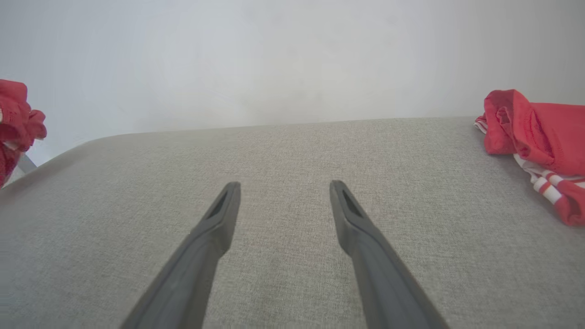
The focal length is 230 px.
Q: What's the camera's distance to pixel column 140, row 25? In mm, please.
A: I'd estimate 502 millimeters.
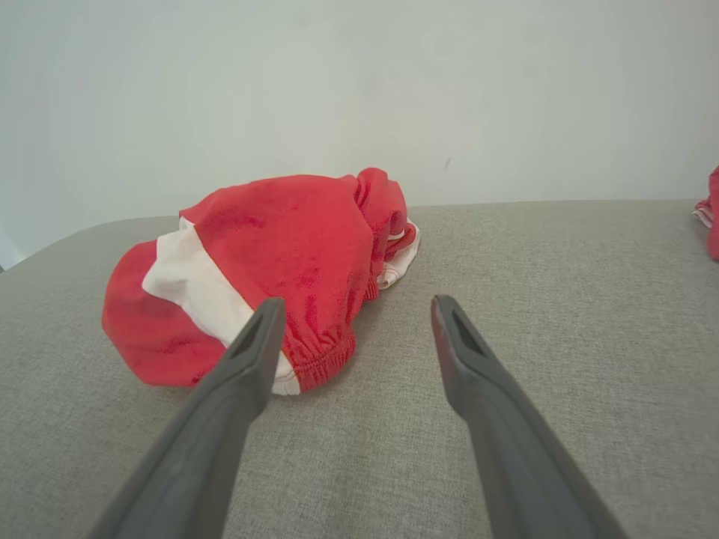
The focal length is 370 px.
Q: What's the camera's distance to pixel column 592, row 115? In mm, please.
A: I'd estimate 450 millimeters.
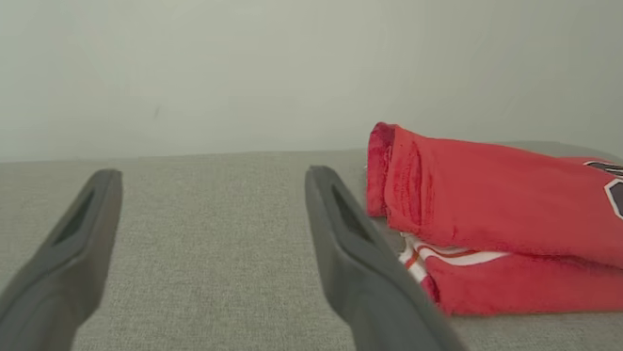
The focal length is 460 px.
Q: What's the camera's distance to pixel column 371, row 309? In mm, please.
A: I'd estimate 79 millimeters.
